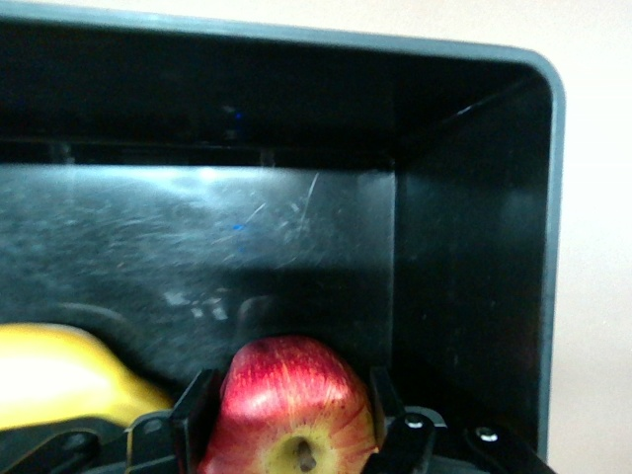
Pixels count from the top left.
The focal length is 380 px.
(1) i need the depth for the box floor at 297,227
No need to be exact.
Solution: 190 millimeters
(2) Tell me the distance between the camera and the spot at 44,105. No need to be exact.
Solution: 128 millimeters
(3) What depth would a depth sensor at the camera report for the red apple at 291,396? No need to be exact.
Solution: 131 millimeters
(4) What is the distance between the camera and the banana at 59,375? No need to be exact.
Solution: 148 millimeters
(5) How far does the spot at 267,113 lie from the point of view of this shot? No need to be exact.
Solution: 137 millimeters
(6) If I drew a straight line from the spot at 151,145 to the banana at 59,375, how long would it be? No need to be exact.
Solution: 103 millimeters
